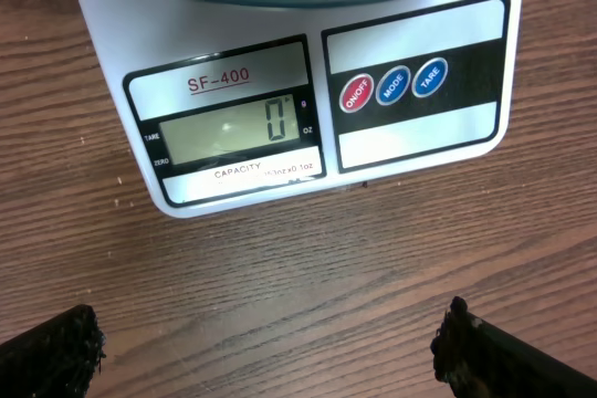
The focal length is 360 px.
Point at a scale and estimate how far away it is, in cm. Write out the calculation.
Position in the image: (283, 103)
Edges: (117, 108), (509, 108)
Apparent span = 509 - 117 = 392 px
Physical span: about 15.3 cm
Depth = focal length * physical span / apparent span = 360 * 15.3 / 392 = 14.1 cm
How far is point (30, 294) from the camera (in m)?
0.18
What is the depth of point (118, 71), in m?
0.13
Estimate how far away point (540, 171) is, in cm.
17.2
